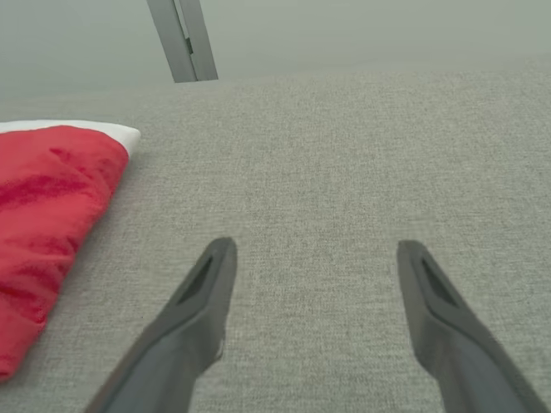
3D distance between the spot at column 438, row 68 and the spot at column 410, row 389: 29.7 centimeters.
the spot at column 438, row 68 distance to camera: 35.5 centimeters.
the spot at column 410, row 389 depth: 14.4 centimeters.
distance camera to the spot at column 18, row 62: 71.4 centimeters.
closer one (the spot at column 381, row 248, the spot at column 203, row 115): The spot at column 381, row 248.
